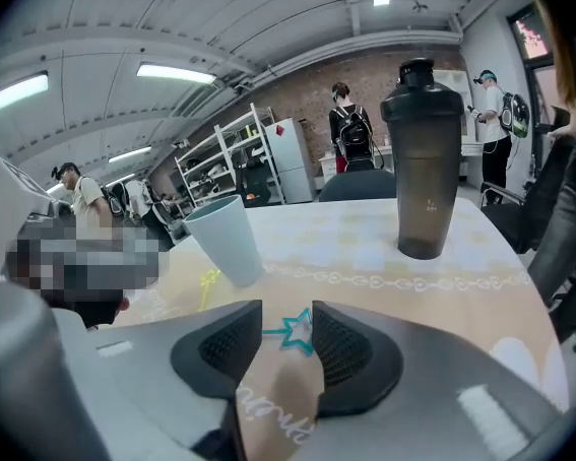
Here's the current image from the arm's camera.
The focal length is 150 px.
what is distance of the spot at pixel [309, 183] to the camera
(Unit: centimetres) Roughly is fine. 268 centimetres
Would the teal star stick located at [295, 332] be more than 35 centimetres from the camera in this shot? no
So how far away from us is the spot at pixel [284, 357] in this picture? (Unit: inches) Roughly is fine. 5 inches
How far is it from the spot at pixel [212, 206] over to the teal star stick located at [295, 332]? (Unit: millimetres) 201 millimetres
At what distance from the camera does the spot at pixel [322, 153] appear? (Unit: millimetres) 2733 millimetres
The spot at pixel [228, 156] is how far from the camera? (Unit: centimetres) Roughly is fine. 279 centimetres
